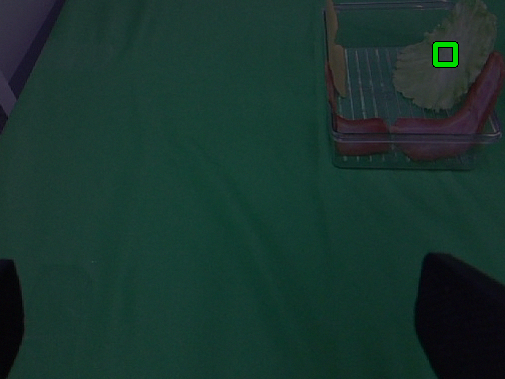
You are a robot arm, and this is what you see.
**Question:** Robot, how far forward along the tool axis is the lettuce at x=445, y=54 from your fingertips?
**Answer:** approx. 0.378 m

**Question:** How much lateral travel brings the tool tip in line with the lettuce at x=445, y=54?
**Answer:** right 0.223 m

